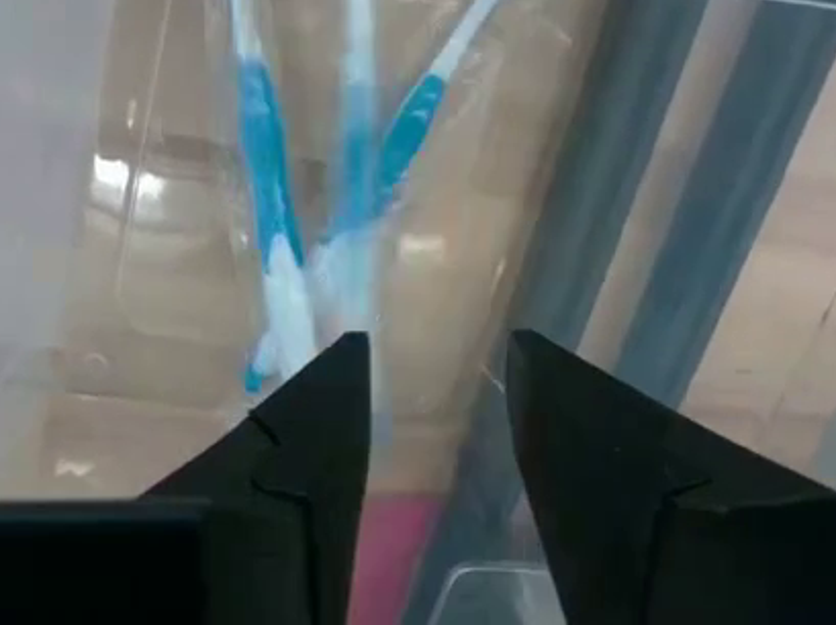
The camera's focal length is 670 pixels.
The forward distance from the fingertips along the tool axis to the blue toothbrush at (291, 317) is 8.9 cm.
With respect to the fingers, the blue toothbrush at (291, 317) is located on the left.
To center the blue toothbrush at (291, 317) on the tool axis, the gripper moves 4.1 cm left and 3.5 cm down.
